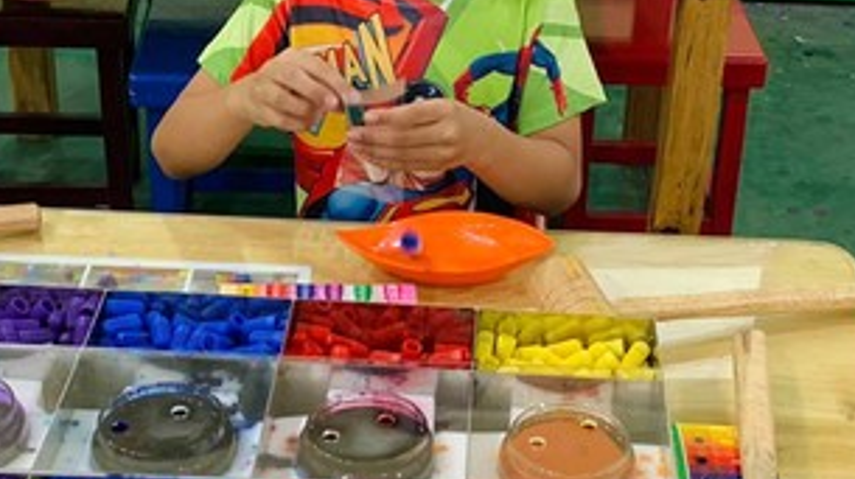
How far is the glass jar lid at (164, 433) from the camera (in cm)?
110.5
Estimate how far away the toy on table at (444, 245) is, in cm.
144.0
